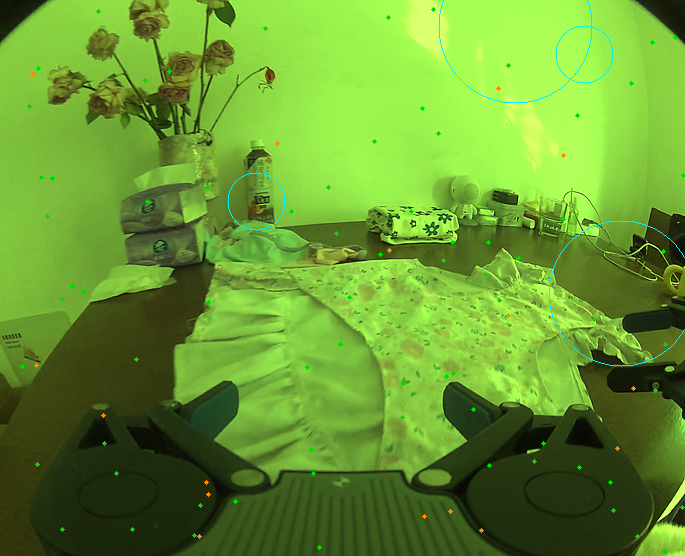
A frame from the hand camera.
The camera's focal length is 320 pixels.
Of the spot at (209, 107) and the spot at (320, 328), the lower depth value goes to the spot at (320, 328).
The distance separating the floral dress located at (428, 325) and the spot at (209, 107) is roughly 67cm.
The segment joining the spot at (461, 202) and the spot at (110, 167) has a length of 92cm.
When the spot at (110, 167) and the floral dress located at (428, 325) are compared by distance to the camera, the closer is the floral dress located at (428, 325).
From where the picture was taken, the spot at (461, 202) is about 78cm away.
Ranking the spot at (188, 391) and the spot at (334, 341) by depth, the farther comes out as the spot at (334, 341).
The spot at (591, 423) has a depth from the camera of 7cm.
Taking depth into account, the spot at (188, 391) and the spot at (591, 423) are 26cm apart.
